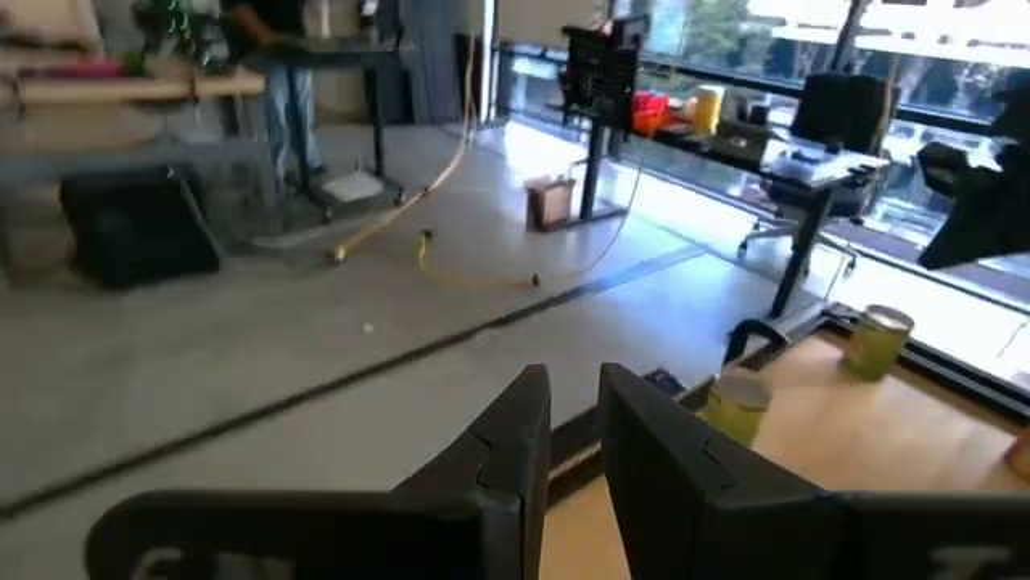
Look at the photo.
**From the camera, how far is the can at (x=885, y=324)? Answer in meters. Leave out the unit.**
0.762

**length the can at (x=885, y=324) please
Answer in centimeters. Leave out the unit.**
11.2

